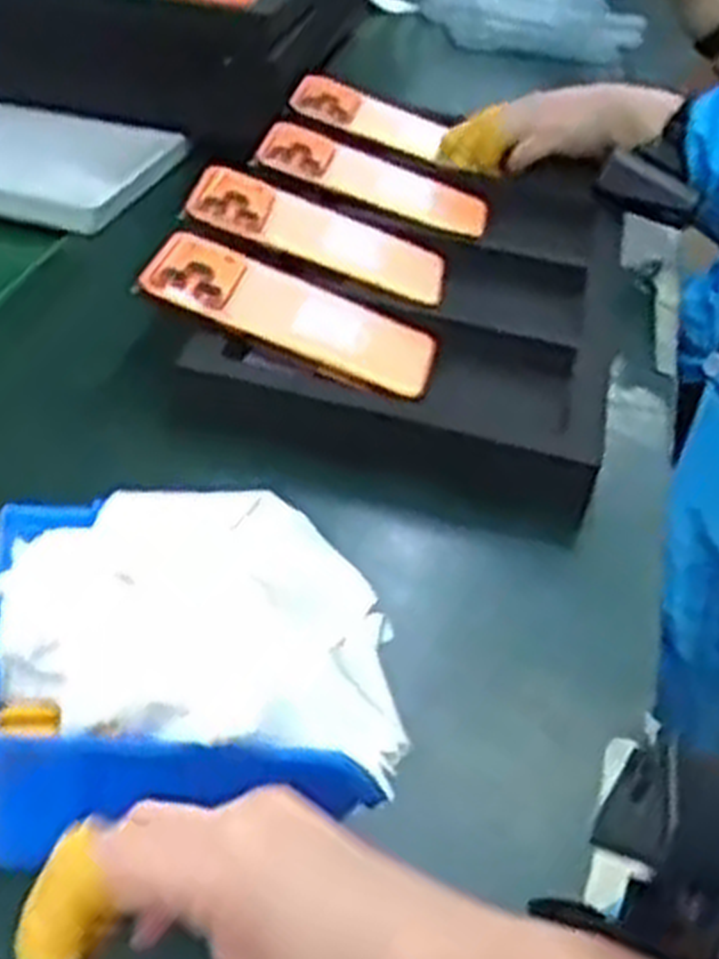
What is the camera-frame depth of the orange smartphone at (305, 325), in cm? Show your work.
Edge pixels: (153, 256), (429, 376)
Real span parallel to the image plane ≈ 16.5 cm
Apparent span = √((429 - 153)² + (376 - 256)²) = 301 px
Focal length ≈ 1320 px
Distance from the camera = focal length × real span / apparent span = 1320 × 16.5 / 301 = 72.4 cm
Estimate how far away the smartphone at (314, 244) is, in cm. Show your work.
Edge pixels: (192, 188), (442, 288)
Real span parallel to the image plane ≈ 16.4 cm
Apparent span = √((442 - 192)² + (288 - 188)²) = 269 px
Distance from the camera = focal length × real span / apparent span = 1320 × 16.4 / 269 = 80.5 cm
